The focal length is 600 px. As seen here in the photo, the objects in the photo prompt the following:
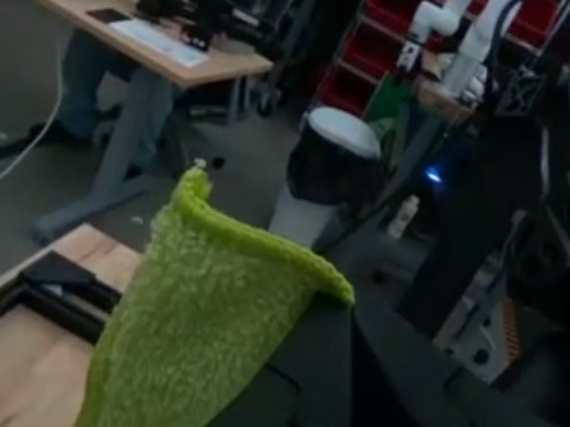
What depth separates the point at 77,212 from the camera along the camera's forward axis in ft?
7.510

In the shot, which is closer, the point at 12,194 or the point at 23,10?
the point at 12,194

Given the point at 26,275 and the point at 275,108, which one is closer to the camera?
the point at 26,275

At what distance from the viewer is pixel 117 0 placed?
2158 mm

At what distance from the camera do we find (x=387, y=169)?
2815 millimetres

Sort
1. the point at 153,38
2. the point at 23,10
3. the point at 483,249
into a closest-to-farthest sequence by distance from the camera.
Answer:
the point at 483,249
the point at 153,38
the point at 23,10

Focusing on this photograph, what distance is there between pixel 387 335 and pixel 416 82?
2.336 metres

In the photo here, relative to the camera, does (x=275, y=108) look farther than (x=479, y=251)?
Yes

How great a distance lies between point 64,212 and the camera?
2.268 metres

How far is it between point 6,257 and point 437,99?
1.619 meters

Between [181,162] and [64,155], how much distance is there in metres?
0.580

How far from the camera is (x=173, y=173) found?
2.921 m

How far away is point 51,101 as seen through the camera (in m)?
3.086

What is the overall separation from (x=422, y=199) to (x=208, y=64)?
3.980 ft

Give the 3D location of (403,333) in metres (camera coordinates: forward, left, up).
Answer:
(0.087, -0.017, -0.017)

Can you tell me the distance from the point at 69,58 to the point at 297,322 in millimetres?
2660

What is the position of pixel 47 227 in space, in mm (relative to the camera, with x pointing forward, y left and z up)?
(2156, 845, -50)

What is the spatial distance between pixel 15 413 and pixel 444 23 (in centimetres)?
206.5

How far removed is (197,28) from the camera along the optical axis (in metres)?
2.110

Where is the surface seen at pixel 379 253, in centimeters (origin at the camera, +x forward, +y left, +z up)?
(266.9, -42.2, -17.8)

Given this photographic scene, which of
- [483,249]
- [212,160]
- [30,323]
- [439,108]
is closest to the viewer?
[483,249]

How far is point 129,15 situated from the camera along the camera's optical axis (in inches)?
81.30

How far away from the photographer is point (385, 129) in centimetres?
300.8
